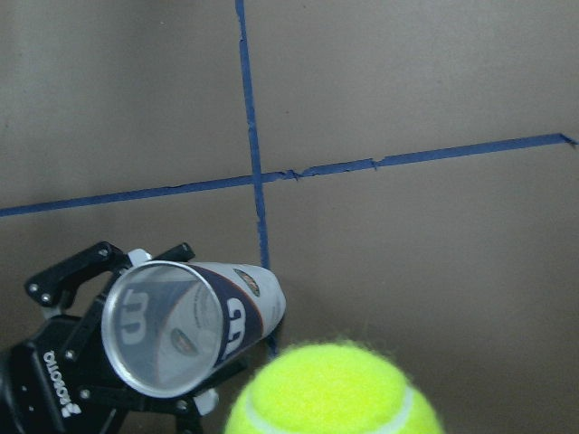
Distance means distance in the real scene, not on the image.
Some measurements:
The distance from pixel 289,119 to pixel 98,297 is 28.3 cm.
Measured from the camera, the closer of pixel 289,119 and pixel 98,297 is pixel 98,297.
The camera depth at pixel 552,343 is 39.0 cm.
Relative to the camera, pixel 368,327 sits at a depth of 42.4 cm.
